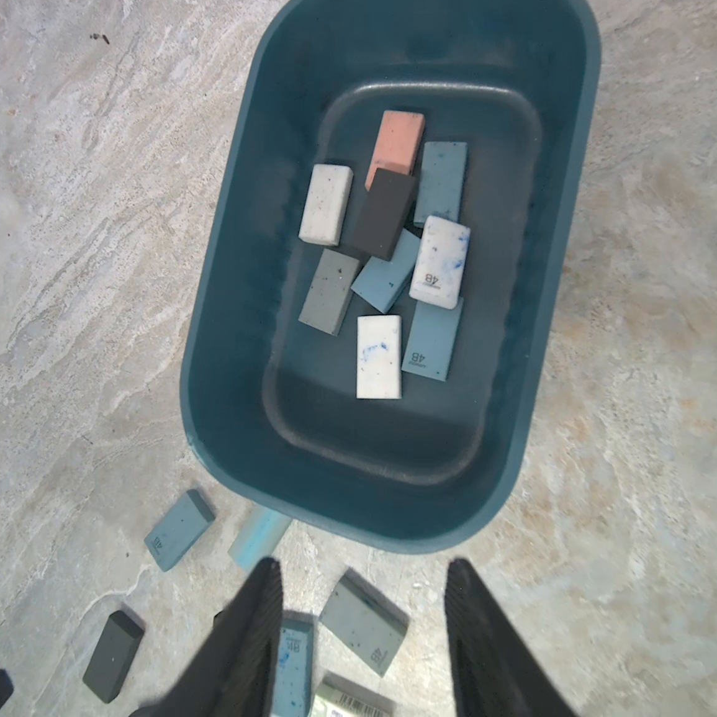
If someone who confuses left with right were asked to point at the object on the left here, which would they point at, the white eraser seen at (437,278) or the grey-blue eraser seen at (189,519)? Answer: the white eraser
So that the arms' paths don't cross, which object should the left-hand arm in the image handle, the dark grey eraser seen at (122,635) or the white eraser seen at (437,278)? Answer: the dark grey eraser
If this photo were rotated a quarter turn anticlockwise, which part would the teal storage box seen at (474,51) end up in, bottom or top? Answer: top
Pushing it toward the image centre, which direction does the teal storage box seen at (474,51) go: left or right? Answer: left
